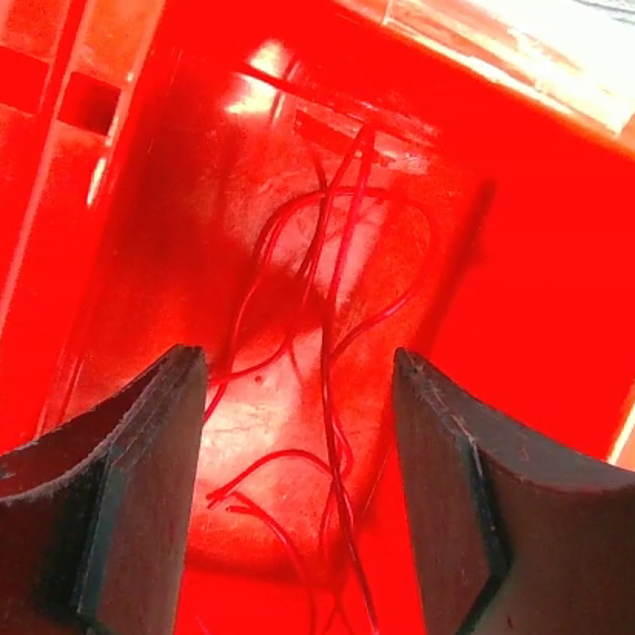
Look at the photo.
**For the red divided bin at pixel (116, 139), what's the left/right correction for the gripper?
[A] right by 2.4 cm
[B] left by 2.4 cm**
B

